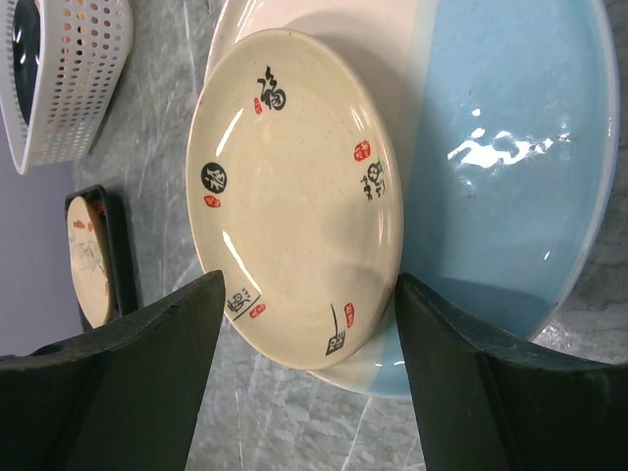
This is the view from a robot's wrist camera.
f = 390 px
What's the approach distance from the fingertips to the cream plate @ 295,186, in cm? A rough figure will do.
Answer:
5 cm
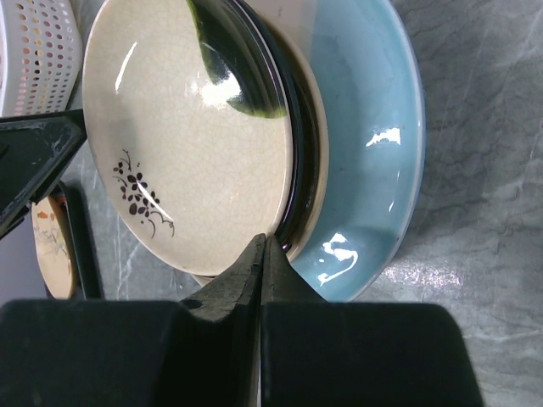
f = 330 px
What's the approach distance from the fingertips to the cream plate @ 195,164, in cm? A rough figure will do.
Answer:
5 cm
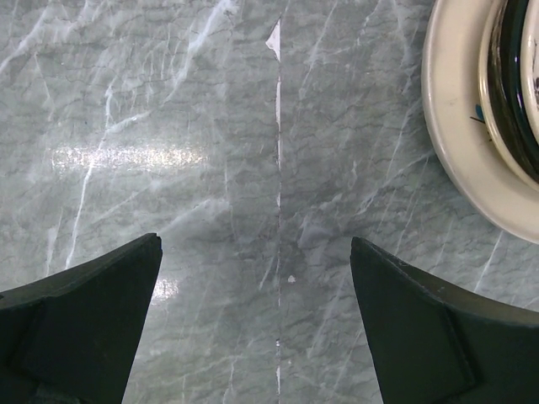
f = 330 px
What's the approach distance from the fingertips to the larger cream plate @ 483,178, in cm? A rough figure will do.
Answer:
5 cm
